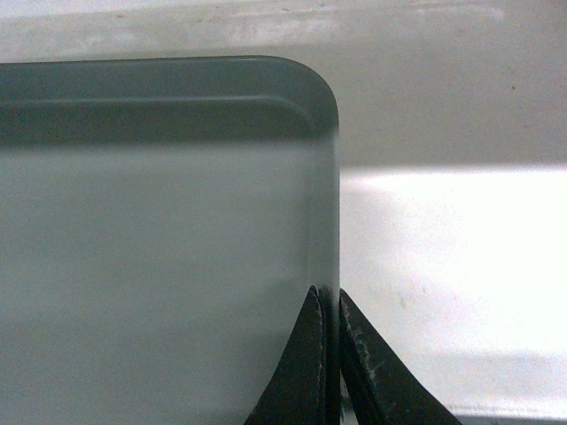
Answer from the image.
Which lies at a shorter distance from the camera: point (370, 135) or point (508, 197)?
Answer: Point (508, 197).
depth check: the point at (452, 249) vs the tray at (160, 249), which is farther
Answer: The point at (452, 249).
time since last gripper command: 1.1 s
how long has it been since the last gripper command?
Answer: 1.1 s
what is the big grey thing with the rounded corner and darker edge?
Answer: it looks like a tray
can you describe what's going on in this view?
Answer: a big, smooth grey tray-like thing with a rounded corner fills the left side, and it looks empty. to its right is a pale surface with a bright patch of light, and dark pointed tips poke in from the bottom edge.
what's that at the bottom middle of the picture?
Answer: it looks like the dark, pointed tips of the gripper.
Assess if point (95, 213) is at a larger distance from the camera than point (112, 375). Write 1 for yes and 0 for no.
Answer: 1
